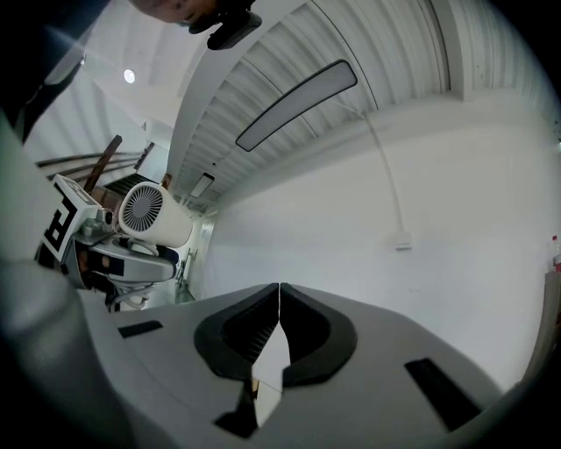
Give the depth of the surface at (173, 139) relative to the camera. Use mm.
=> 1136
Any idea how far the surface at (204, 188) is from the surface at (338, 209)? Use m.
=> 2.079
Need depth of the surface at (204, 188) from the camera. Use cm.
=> 198.3
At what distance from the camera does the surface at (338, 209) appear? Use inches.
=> 30.4
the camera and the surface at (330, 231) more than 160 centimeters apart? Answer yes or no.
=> no
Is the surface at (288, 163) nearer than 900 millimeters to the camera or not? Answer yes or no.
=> no
